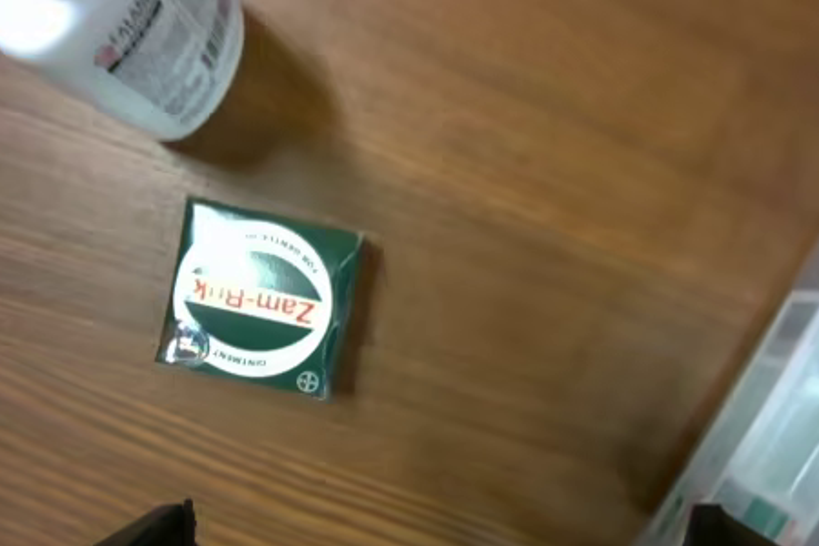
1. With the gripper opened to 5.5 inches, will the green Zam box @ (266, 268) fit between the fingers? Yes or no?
yes
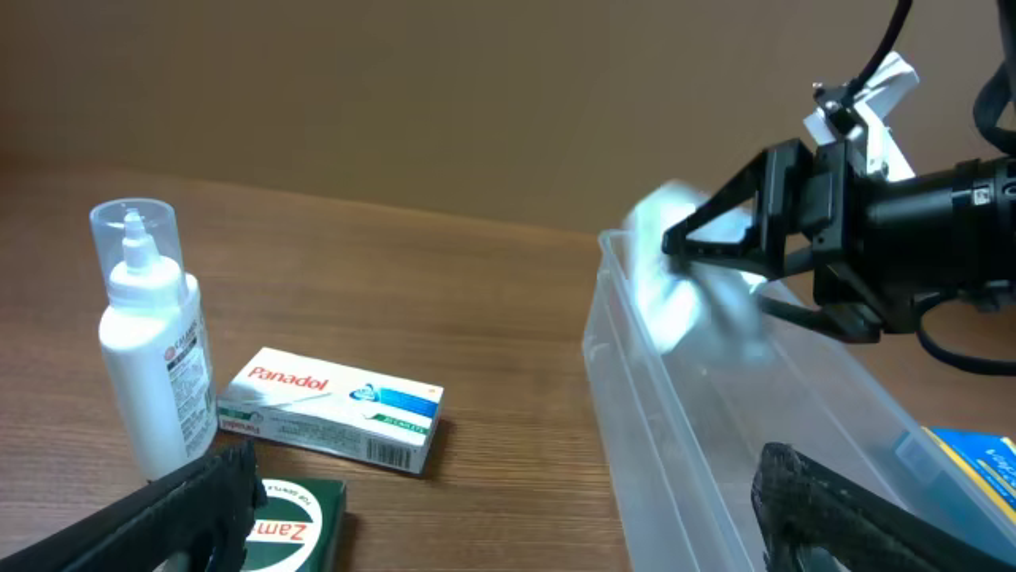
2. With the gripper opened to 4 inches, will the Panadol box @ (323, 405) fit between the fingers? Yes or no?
yes
